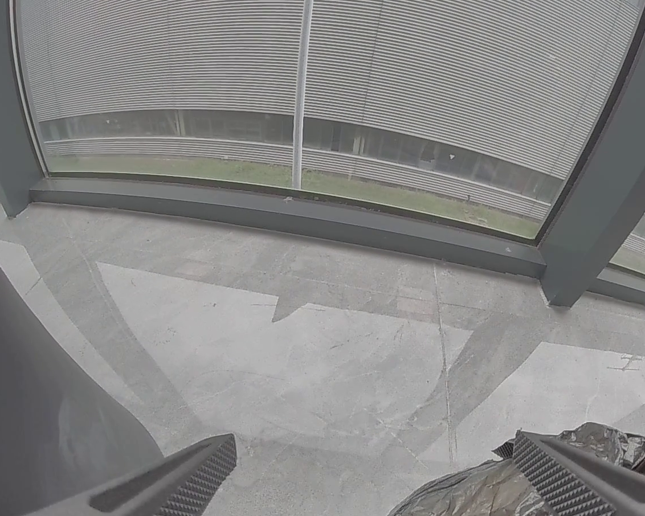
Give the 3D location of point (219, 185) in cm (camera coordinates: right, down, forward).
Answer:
(-24.1, -16.7, 67.5)

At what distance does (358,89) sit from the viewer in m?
0.495

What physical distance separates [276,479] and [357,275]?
36.2 cm

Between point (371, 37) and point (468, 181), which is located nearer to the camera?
point (371, 37)

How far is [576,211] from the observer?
1.514 feet

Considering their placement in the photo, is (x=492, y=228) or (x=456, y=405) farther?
(x=492, y=228)

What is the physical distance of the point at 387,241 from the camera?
0.598m

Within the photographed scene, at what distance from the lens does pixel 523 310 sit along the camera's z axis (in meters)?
0.497

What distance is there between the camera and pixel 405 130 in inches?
20.68

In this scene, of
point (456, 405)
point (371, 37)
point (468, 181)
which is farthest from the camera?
point (468, 181)

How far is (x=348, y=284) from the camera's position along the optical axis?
1.728 feet

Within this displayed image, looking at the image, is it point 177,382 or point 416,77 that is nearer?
point 177,382

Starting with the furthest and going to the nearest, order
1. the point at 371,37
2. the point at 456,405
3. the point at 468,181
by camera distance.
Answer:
the point at 468,181 → the point at 371,37 → the point at 456,405

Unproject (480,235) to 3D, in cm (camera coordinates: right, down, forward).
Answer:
(35.1, -5.7, 60.3)

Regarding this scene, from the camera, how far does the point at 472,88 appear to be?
44.4cm

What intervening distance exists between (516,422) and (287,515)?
13.15 inches

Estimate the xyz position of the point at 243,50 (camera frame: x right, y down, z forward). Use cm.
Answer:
(-15.5, -37.9, 48.6)

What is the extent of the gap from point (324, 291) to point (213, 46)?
502mm

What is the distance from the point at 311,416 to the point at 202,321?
22.5cm

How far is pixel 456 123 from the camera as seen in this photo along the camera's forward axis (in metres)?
0.491

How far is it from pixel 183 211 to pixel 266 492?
0.574 metres

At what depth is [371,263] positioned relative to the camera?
572 mm

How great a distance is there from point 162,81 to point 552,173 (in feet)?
2.716
